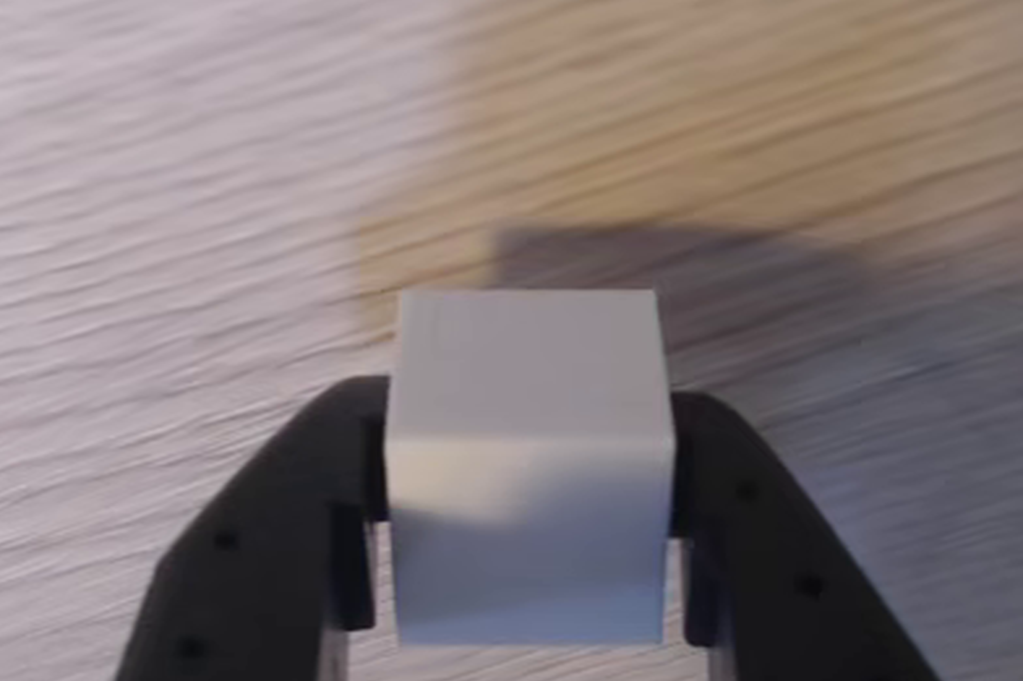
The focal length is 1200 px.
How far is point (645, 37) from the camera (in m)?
0.13
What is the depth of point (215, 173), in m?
0.13
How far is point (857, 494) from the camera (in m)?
0.15
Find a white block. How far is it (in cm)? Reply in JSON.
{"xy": [531, 405], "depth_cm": 10.8}
